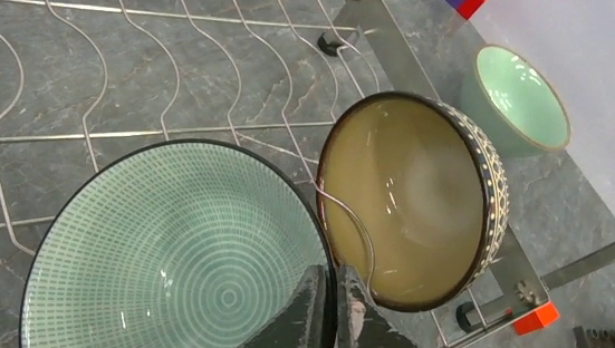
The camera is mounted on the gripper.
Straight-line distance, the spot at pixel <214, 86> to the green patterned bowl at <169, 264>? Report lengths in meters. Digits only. 0.200
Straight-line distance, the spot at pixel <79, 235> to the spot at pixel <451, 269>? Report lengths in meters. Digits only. 0.162
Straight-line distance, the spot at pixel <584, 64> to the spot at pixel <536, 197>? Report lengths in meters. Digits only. 0.197
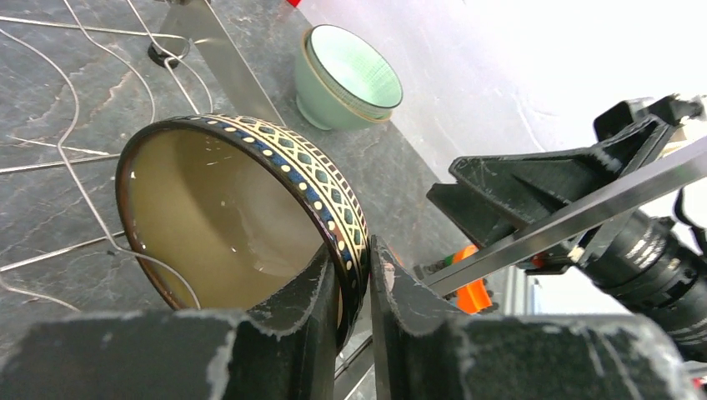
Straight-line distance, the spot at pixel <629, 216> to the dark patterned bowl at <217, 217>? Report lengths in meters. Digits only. 0.239
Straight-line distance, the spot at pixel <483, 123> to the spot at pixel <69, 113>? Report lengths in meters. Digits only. 0.472
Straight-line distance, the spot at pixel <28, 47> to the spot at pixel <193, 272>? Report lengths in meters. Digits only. 0.185
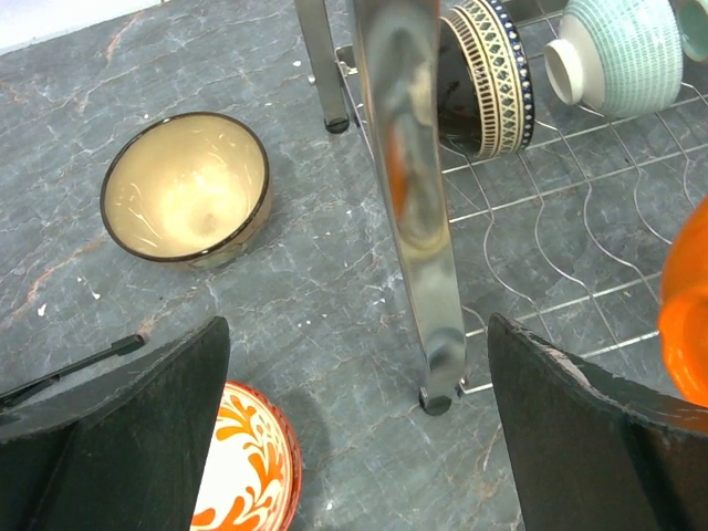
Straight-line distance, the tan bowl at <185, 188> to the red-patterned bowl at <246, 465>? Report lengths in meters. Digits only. 0.227
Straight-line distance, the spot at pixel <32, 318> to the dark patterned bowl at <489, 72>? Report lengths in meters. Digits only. 0.405
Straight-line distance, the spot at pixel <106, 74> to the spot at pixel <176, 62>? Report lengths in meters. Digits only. 0.075
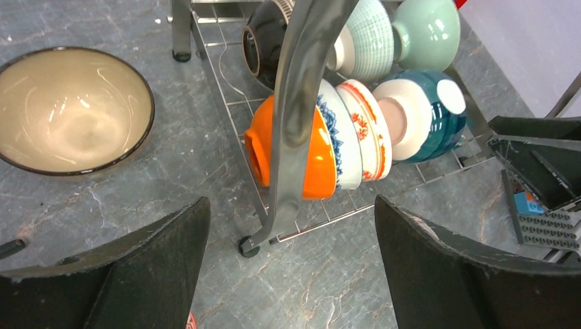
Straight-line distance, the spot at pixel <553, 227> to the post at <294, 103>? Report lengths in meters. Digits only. 0.573
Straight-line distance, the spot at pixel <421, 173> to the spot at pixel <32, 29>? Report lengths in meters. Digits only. 0.533
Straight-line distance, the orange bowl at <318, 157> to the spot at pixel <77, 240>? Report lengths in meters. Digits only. 0.241
